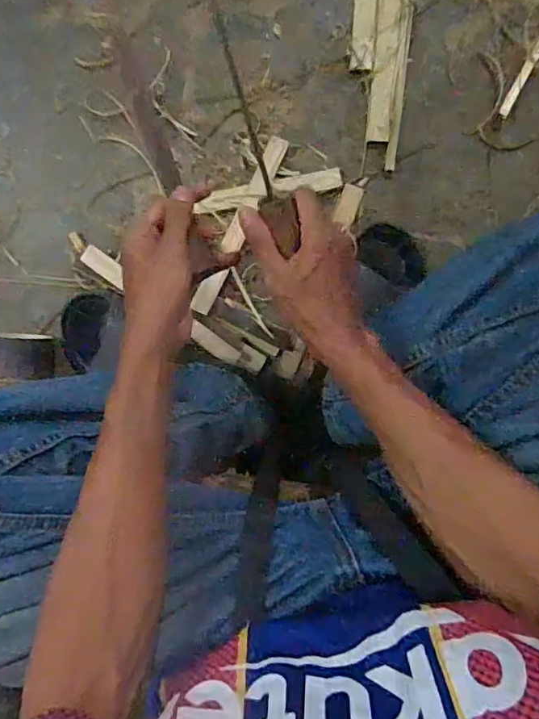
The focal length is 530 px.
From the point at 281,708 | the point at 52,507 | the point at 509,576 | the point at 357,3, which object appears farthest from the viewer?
the point at 357,3

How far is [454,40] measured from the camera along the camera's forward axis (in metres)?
0.587

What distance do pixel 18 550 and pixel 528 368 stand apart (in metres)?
0.379

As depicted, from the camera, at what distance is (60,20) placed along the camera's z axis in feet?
1.955

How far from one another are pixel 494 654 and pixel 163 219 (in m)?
0.364

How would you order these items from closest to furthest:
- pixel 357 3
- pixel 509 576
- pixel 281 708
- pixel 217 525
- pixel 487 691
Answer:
pixel 487 691, pixel 281 708, pixel 509 576, pixel 217 525, pixel 357 3

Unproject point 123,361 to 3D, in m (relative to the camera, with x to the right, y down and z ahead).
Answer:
(-0.109, 0.000, 0.390)

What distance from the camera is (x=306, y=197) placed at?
0.432 m

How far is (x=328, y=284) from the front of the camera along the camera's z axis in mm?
421

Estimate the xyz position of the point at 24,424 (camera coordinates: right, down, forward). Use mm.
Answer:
(-203, 53, 430)

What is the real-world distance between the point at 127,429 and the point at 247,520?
125mm

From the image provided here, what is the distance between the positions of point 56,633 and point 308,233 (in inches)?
12.91

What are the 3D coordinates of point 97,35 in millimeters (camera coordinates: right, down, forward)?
(-205, -385, 598)

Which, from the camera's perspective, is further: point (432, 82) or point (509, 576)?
point (432, 82)

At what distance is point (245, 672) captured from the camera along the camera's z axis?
0.304m

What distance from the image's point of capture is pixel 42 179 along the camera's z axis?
0.627 m

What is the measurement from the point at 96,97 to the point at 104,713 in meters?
0.607

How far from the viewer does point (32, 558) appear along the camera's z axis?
37.4 centimetres

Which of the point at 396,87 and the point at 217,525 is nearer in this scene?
the point at 217,525

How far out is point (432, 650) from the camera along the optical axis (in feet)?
0.897

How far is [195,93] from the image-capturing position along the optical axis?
60.6cm

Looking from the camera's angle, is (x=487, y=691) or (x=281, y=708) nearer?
(x=487, y=691)

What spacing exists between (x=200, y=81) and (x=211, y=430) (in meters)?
0.409
